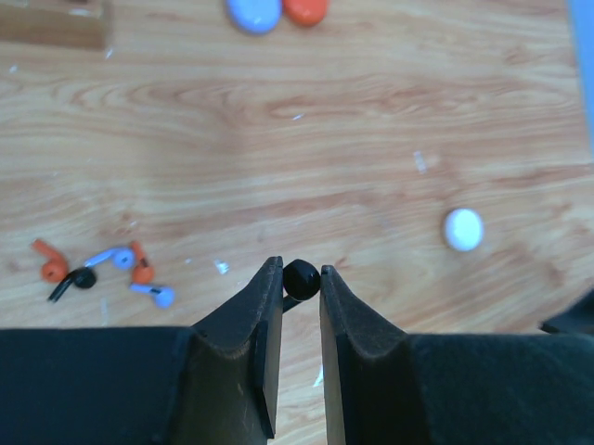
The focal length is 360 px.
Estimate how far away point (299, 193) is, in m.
0.345
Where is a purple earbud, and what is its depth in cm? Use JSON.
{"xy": [163, 296], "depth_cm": 27.8}
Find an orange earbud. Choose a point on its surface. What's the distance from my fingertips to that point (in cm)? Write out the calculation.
Where the fingertips would meet: at (300, 270), depth ≈ 14.9 cm
Orange earbud: at (54, 271), depth ≈ 24.5 cm
Ahead = object depth − fingertip depth = 24.5 − 14.9 = 9.6 cm
Right of the fingertips ≈ -16.9 cm
Down from the fingertips ≈ 1.3 cm
Distance = √(ahead² + right² + down²) = √(9.6² + (-16.9)² + 1.3²) = 19.5 cm
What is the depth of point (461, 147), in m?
0.448
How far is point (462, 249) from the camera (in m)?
0.419
